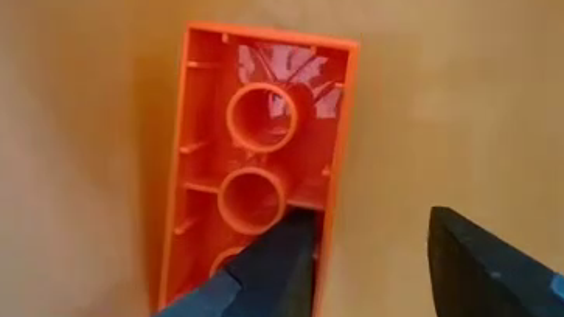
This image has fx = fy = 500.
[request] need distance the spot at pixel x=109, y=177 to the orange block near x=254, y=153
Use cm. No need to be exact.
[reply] approx 6 cm
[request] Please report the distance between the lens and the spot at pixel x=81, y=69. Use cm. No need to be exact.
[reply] The spot at pixel x=81, y=69 sits about 15 cm away.
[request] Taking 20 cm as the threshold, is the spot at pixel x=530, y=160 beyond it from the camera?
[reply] Nope
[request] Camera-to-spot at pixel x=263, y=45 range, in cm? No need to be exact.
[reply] It's about 11 cm away.
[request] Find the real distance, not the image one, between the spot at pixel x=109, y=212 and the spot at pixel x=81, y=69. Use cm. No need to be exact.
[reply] It's about 4 cm.
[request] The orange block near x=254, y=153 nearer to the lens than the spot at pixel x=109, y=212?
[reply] Yep
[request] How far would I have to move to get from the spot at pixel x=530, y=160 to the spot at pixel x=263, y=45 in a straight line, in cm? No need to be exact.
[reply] That's roughly 8 cm.
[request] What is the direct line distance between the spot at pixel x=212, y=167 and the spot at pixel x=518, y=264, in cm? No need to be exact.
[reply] Somewhere around 7 cm.
